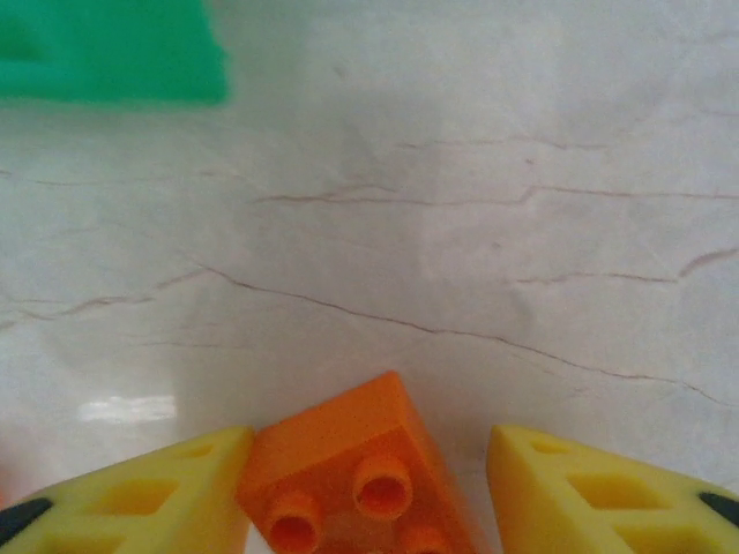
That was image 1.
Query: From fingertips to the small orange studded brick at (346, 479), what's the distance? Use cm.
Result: About 1.8 cm
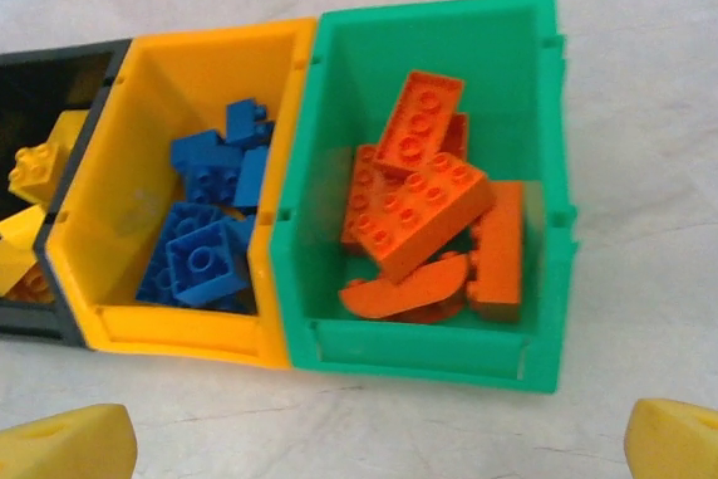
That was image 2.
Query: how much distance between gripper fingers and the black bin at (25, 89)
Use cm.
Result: About 37.5 cm
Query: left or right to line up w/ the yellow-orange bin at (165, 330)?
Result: Left
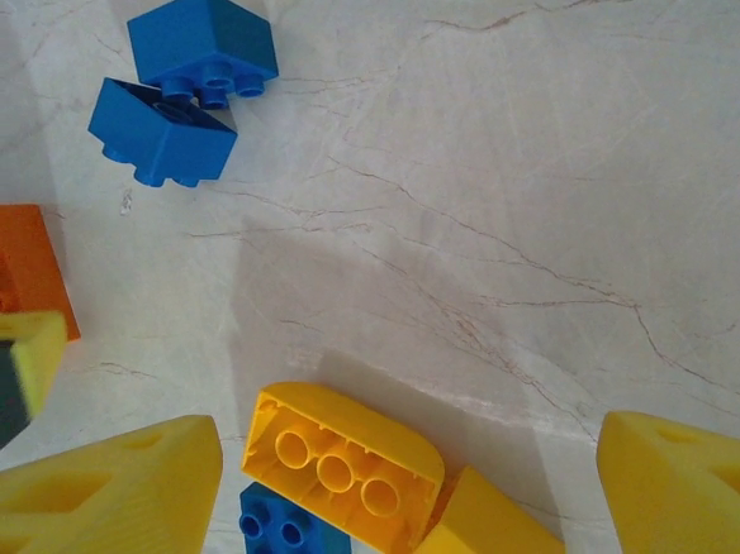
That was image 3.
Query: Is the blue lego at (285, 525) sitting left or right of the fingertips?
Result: Left
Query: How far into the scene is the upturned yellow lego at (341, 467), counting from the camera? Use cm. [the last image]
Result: About 15.7 cm
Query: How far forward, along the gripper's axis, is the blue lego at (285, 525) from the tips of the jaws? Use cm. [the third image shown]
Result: About 3.7 cm
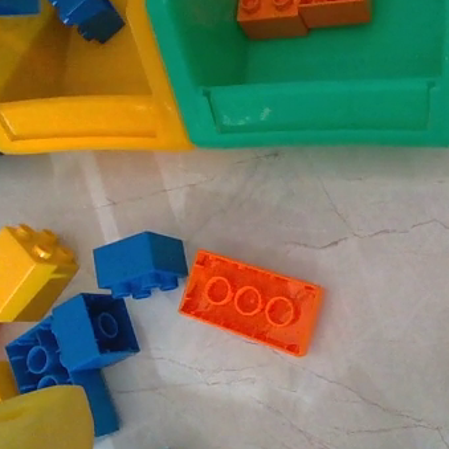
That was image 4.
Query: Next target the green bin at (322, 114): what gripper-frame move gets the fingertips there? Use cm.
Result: Right by 1.1 cm, then up by 1.5 cm, then forward by 14.1 cm
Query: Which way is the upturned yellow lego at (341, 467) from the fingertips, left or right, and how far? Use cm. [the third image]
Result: Left by 2.0 cm
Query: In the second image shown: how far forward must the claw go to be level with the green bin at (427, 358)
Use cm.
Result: About 10.3 cm
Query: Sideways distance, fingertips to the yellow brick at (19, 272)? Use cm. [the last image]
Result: Left by 13.7 cm
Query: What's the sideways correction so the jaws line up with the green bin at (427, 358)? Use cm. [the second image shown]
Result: Right by 2.3 cm
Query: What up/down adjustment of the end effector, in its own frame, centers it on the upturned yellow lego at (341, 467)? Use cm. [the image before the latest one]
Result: Down by 5.8 cm
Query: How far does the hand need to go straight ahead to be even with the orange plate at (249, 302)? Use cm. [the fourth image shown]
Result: About 13.0 cm
